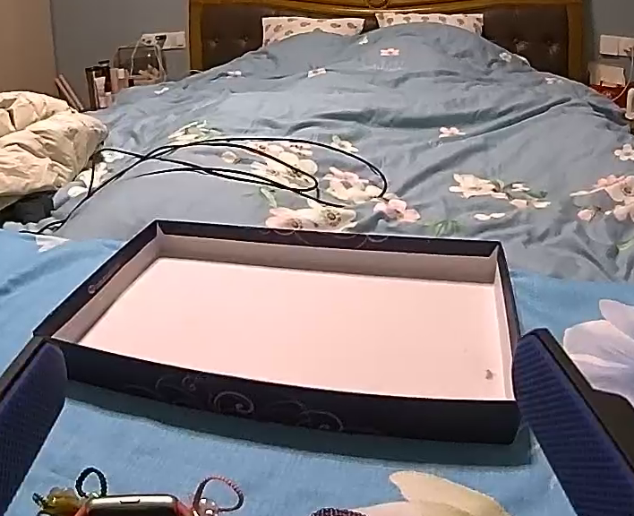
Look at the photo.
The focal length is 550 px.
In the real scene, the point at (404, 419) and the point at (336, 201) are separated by 61.5 centimeters, point to point.
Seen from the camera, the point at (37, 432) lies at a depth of 9.7 centimeters.
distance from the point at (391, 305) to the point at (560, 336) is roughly 12.7 centimeters
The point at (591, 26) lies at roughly 204.7 centimeters from the camera.
